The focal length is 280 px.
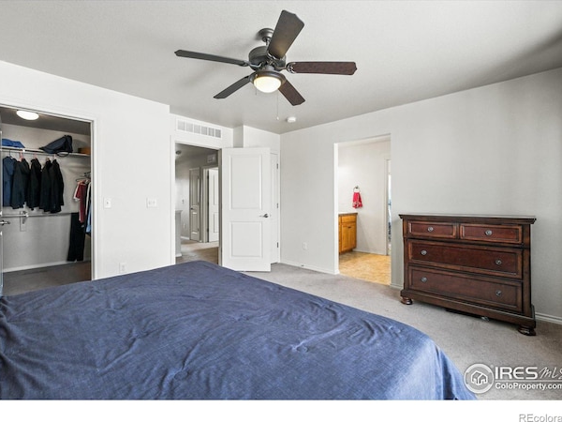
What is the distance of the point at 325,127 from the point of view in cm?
453

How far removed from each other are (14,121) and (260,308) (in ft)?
18.3

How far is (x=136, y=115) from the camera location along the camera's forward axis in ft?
11.3

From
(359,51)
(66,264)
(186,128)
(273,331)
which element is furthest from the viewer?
(66,264)

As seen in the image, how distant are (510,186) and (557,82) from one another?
104 cm

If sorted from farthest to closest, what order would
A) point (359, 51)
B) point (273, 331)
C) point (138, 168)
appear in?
point (138, 168) > point (359, 51) > point (273, 331)

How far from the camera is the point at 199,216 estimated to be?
25.5ft

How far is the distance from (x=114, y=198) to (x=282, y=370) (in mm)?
3208

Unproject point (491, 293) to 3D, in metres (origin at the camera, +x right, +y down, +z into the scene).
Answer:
(1.98, 0.77, 2.61)

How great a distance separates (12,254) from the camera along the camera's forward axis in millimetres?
4529

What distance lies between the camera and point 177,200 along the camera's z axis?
8616 mm

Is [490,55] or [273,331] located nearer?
[273,331]

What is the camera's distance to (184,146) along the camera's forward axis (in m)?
6.45

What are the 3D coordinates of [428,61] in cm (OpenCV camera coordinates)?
(135, -137, 254)

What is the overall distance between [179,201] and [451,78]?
760 cm

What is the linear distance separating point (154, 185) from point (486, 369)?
3.82 m

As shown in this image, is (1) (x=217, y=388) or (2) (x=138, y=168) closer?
(1) (x=217, y=388)

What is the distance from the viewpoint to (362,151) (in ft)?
20.7

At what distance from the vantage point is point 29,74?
2.68 metres

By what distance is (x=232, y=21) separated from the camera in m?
1.97

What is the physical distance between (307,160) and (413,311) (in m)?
2.86

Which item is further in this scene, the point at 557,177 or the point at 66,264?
the point at 66,264

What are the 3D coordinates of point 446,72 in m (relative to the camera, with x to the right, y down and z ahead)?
(1.64, -1.37, 2.75)
